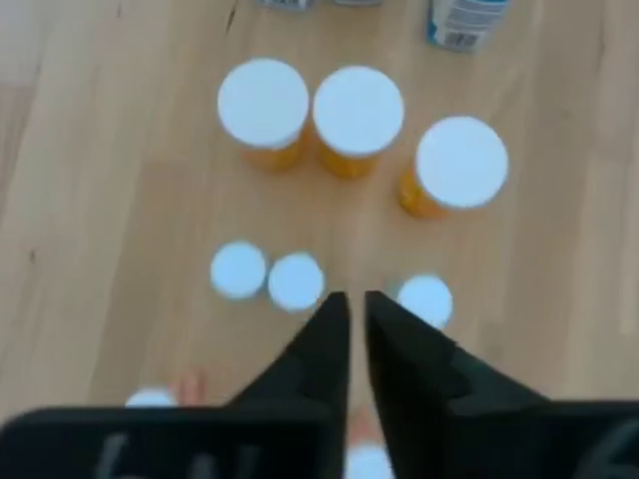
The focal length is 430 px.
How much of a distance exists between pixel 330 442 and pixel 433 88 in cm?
27.5

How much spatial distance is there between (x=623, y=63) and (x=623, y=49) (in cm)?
1.0

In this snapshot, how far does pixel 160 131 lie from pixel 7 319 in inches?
7.06

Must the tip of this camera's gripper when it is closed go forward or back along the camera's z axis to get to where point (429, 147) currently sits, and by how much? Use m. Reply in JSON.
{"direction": "forward", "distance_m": 0.095}

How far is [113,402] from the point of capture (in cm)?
30.2

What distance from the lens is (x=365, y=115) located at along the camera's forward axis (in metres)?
0.205

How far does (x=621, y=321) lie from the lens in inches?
11.16

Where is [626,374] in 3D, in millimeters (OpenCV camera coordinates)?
(195, 86, 276)

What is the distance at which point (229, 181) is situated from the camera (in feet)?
0.894

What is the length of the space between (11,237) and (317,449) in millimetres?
367

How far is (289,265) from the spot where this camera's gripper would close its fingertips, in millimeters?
97

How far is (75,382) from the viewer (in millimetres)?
305

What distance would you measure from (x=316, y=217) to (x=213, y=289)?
7.7 cm

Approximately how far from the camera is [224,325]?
10.29 inches

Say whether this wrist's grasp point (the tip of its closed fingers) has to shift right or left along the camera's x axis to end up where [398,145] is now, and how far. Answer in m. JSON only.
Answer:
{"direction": "right", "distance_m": 0.040}

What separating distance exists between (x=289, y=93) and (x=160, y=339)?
198 mm

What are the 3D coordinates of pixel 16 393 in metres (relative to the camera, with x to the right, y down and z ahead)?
(-0.218, 0.111, 0.305)

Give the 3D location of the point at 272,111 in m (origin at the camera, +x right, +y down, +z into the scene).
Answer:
(-0.023, -0.062, 0.208)

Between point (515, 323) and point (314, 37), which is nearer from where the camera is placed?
point (515, 323)

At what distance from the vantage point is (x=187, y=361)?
10.22 inches

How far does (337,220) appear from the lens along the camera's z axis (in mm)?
267

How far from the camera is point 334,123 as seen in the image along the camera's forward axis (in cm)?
20.6

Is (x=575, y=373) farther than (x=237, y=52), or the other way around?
(x=237, y=52)

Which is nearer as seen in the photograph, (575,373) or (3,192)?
(575,373)

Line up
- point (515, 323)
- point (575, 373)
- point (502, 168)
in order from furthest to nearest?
point (575, 373) → point (515, 323) → point (502, 168)

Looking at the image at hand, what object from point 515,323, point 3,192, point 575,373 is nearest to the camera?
point 515,323

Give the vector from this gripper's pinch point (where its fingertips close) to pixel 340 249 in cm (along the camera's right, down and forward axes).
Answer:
(0.4, -1.3, 15.5)
